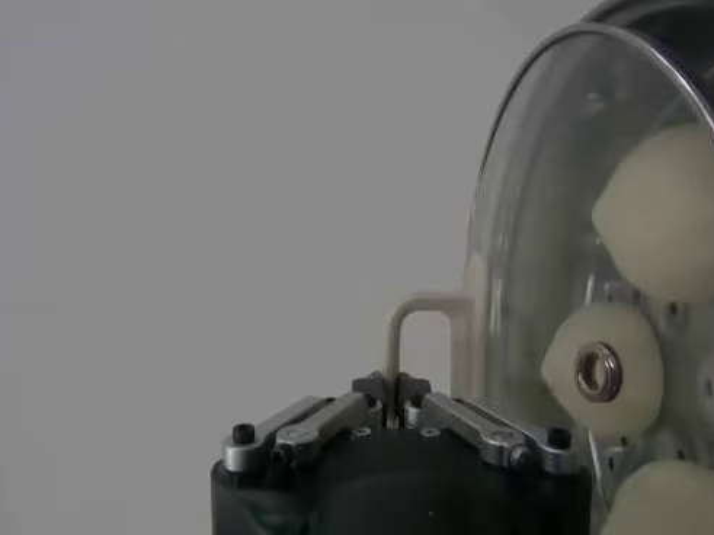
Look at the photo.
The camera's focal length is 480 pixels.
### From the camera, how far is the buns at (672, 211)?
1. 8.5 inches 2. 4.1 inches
1

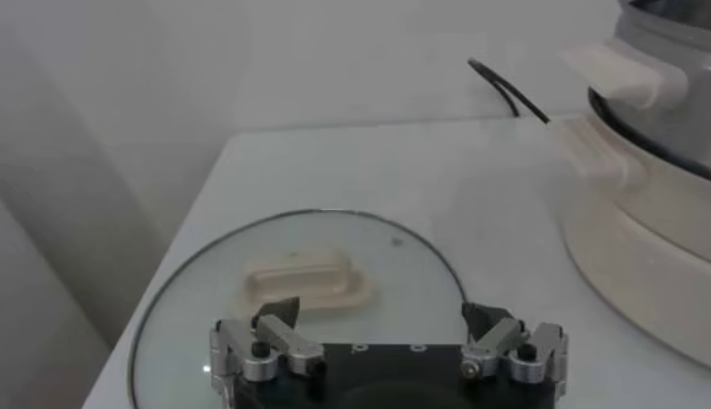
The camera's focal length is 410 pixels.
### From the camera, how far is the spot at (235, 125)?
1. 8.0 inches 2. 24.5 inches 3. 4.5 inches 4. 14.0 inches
2

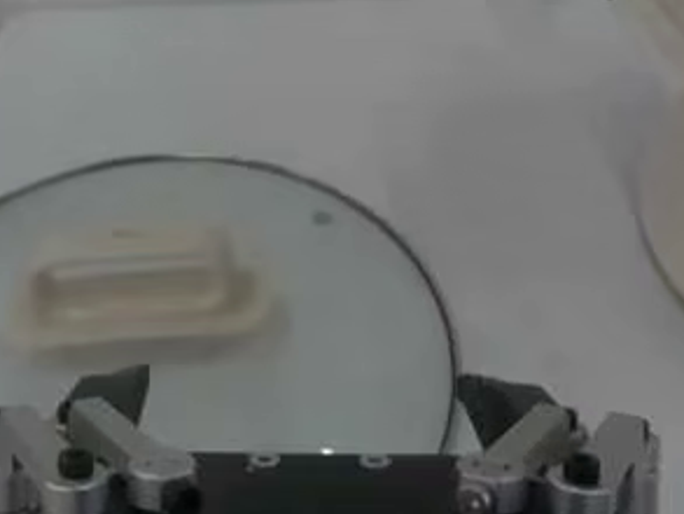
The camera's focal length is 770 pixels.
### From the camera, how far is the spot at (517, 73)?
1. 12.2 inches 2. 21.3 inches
2

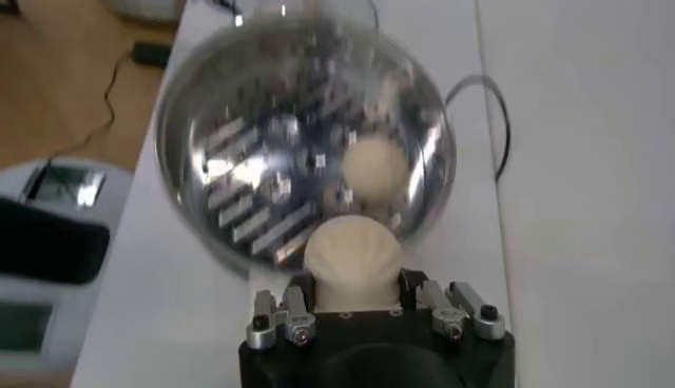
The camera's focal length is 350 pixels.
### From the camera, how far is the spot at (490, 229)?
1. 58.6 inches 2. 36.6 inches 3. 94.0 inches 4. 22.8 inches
4

